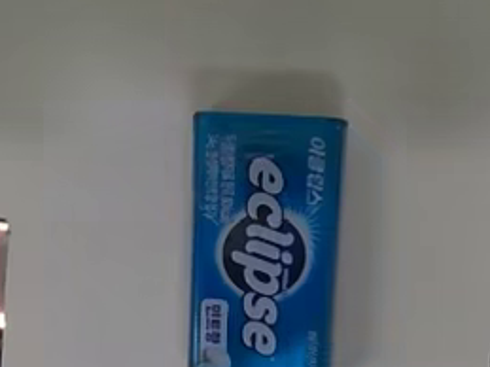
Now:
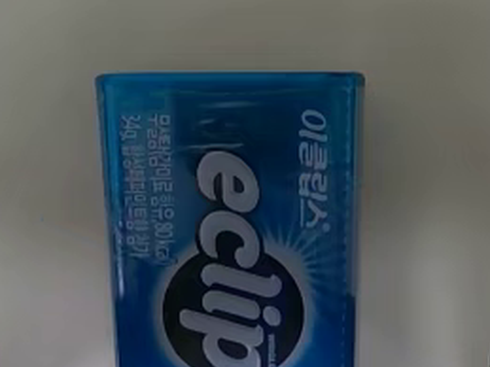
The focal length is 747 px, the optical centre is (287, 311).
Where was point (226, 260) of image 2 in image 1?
[261, 221]
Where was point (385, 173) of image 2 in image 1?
[362, 183]
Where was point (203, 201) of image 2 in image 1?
[251, 186]
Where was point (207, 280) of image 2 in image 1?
[249, 234]
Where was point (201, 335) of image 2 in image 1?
[243, 267]
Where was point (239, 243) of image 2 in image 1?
[270, 211]
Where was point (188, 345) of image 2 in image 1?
[235, 272]
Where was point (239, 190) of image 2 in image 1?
[272, 181]
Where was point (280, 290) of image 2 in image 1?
[293, 242]
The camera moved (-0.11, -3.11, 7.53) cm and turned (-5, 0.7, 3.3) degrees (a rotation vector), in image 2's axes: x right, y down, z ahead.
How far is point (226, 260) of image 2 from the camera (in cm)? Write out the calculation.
In image 1: (261, 221)
Lens distortion: small
Without the rotation = (261, 221) rotated by (5, -0.7, -3.3) degrees = (244, 156)
Parallax in y = 156 - 260 = -104 px
Pixels from centre = 156 - 311 = -155 px
Depth = (focal length * move down - pixels from centre * move ahead) / parallax = (747 * (-3.11) - (-155) * 7.53) / (-104) = (-2323.17 - (-1167.15)) / (-104) = -1156.02 / (-104) = 11.1 cm
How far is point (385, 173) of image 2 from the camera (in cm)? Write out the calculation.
In image 1: (362, 183)
Lens distortion: small
Without the rotation = (362, 183) rotated by (5, -0.7, -3.3) degrees = (345, 111)
Parallax in y = 111 - 173 = -62 px
Pixels from centre = 111 - 311 = -200 px
Depth = (focal length * move down - pixels from centre * move ahead) / parallax = (747 * (-3.11) - (-200) * 7.53) / (-62) = (-2323.17 - (-1506)) / (-62) = -817.17 / (-62) = 13.2 cm
